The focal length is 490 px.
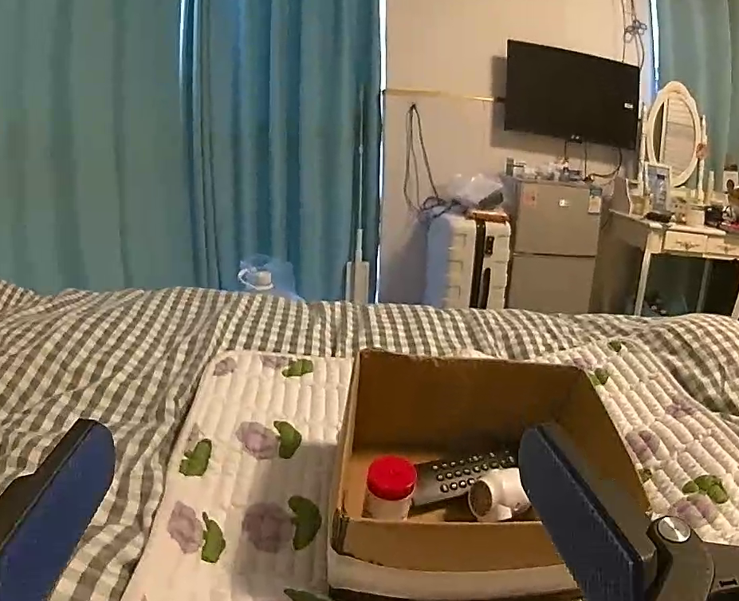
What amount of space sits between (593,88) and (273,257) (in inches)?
69.84

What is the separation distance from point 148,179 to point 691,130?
100.98 inches

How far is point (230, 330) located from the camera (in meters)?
0.602

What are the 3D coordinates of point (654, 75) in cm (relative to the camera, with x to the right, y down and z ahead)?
(150.7, -112.7, 203.5)

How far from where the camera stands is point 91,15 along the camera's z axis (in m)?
1.121

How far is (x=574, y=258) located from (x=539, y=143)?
0.594 metres

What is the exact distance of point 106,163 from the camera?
53.13 inches

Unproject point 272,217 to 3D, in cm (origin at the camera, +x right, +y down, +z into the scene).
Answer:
(-46.4, -39.8, 230.2)

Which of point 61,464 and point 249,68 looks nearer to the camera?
point 61,464

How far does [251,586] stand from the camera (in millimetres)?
285

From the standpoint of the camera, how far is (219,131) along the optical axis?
214.8 centimetres

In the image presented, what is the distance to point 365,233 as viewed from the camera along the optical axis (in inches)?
92.38

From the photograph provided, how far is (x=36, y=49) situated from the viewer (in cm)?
90.4

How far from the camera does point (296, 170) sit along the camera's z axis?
7.361ft

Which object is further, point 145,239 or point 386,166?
point 386,166

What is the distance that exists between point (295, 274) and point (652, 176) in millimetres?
1811
